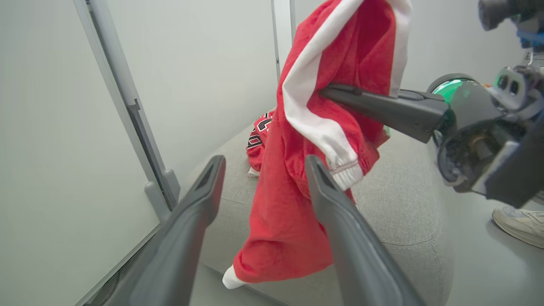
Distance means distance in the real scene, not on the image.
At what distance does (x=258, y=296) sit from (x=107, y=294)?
1.486 ft

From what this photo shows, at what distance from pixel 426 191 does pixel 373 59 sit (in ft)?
1.06

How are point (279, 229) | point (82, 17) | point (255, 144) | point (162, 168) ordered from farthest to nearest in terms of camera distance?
point (162, 168)
point (82, 17)
point (255, 144)
point (279, 229)

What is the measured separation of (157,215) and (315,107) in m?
0.76

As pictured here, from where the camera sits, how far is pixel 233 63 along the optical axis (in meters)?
1.01

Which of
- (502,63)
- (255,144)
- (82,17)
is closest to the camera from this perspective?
(255,144)

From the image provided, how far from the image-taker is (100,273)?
555mm

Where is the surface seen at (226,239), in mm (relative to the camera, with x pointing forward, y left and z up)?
(422, 93, -191)

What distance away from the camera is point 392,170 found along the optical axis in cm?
39.7

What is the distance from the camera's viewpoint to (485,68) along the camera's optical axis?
1.00m

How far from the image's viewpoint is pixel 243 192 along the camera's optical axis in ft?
1.36

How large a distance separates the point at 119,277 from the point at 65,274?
18.3cm

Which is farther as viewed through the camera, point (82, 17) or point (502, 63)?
point (502, 63)

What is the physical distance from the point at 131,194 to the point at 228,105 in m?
0.57

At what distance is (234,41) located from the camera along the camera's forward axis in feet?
3.28

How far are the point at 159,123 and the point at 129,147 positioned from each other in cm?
12.3

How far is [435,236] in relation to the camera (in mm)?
295

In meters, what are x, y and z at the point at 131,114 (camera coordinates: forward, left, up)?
(0.610, 0.421, 0.096)

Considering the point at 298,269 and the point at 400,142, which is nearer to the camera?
the point at 298,269

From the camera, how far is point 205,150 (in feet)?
2.96

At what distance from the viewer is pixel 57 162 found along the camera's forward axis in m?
0.45

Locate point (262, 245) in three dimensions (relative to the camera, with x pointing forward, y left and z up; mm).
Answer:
(174, 9, -83)

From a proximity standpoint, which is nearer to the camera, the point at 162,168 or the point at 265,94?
the point at 162,168
